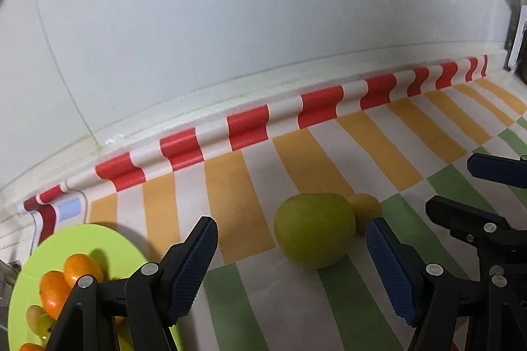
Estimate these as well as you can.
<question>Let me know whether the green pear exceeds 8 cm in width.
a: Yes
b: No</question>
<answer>b</answer>
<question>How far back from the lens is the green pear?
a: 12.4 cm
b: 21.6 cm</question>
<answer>a</answer>
